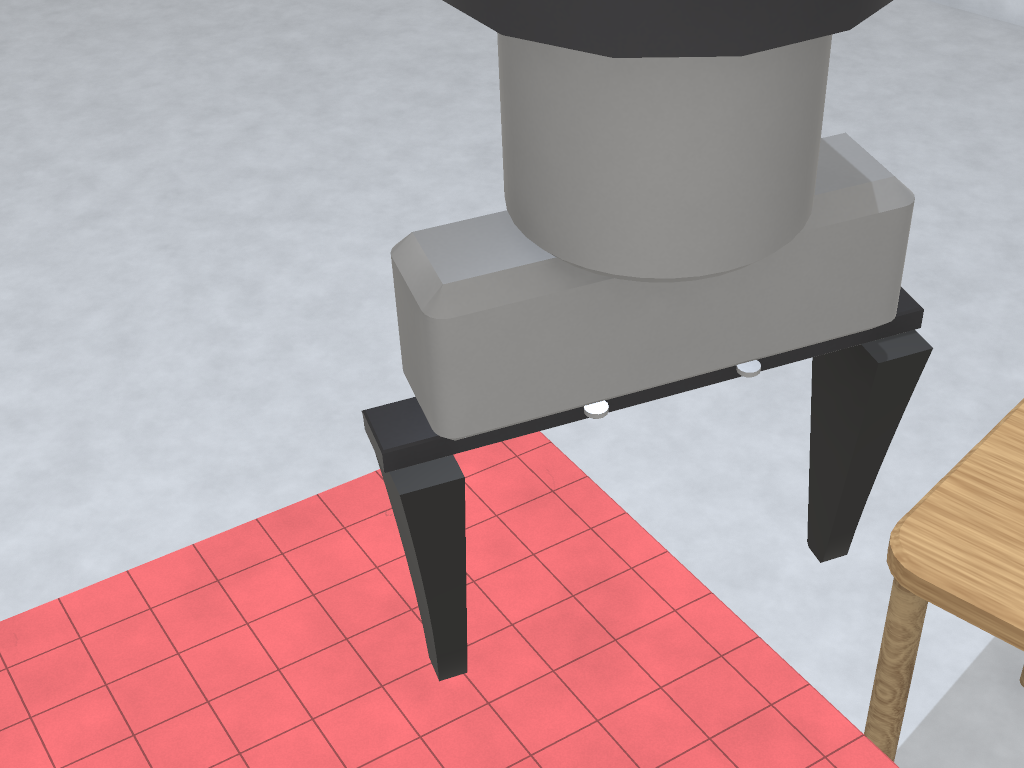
Of the spot at (767, 361) and the spot at (228, 109), which has the smaller depth?
A) the spot at (228, 109) B) the spot at (767, 361)
B
Next: depth of the spot at (809, 369) minus depth of the spot at (404, 706).
A) 89 centimetres B) 34 centimetres C) 144 centimetres D) 56 centimetres
C
Need depth of the spot at (417, 225) from the camera.
A) 239 centimetres B) 150 centimetres
A
